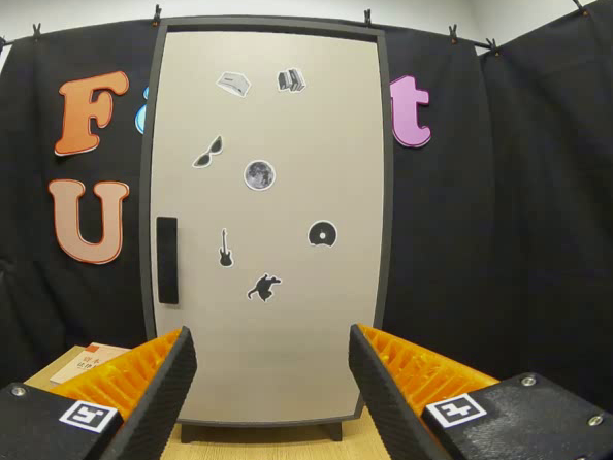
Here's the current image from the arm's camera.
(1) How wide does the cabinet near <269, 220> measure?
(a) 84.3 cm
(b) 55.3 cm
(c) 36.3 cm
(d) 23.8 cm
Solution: (c) 36.3 cm
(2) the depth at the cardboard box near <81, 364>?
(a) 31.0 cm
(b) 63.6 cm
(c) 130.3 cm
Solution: (b) 63.6 cm
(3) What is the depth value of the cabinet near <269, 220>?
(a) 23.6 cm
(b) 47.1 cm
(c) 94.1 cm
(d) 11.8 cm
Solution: (b) 47.1 cm
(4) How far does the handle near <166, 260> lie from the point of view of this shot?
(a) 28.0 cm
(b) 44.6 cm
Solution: (b) 44.6 cm
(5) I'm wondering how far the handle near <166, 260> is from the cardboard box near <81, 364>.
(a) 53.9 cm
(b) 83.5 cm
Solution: (a) 53.9 cm
